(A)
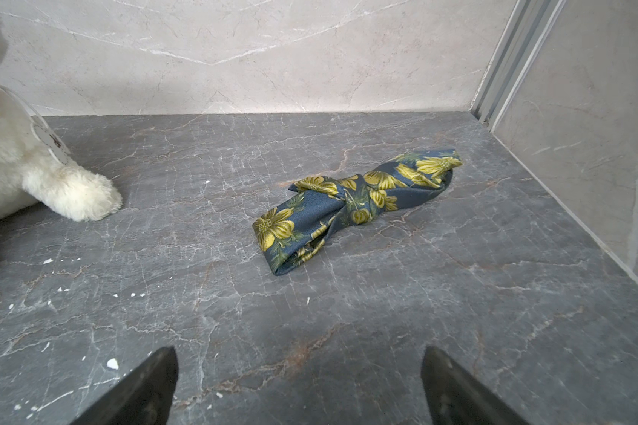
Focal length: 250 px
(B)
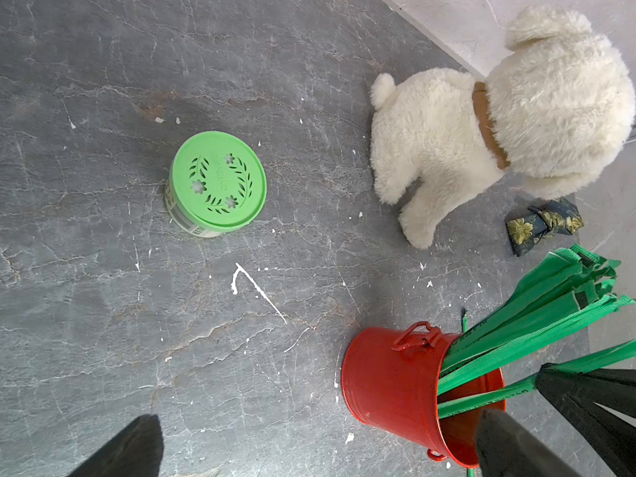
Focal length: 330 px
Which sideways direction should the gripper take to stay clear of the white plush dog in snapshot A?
Right.
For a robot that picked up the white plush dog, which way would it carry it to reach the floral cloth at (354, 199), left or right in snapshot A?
Right.
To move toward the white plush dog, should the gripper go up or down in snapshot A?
Up.
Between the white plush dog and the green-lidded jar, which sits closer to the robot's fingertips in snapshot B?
The green-lidded jar.
